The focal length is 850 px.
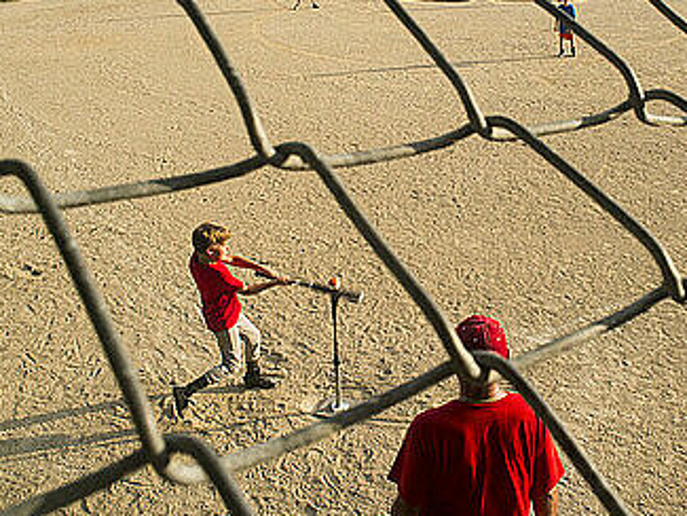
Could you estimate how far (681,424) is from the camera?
4.00 metres

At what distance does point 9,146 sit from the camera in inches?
366

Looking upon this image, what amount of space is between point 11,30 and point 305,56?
650 cm

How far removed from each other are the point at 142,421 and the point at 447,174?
688 cm

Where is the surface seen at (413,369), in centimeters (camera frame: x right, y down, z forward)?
(38, 59, 463)

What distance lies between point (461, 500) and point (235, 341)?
90.3 inches

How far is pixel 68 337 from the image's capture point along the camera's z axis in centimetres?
524

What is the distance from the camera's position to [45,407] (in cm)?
458

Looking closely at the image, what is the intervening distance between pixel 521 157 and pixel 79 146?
4.60 m

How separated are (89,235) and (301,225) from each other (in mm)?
1565

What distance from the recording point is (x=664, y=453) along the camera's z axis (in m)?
3.84

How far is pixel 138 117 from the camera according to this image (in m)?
10.2

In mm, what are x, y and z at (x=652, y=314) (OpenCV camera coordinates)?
(1839, 338, 4952)

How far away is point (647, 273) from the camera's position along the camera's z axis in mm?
5514

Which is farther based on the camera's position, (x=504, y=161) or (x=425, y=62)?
(x=425, y=62)

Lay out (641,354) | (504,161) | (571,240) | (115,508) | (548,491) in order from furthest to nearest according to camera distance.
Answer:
(504,161) > (571,240) > (641,354) > (115,508) > (548,491)

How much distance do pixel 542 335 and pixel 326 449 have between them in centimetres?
149

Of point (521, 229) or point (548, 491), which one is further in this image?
point (521, 229)

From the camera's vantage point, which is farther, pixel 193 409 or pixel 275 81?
pixel 275 81

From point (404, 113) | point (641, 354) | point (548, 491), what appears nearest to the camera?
point (548, 491)

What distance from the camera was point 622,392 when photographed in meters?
4.29

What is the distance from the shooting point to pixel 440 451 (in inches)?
91.7

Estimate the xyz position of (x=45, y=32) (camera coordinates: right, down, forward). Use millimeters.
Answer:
(-5406, -4135, 16118)
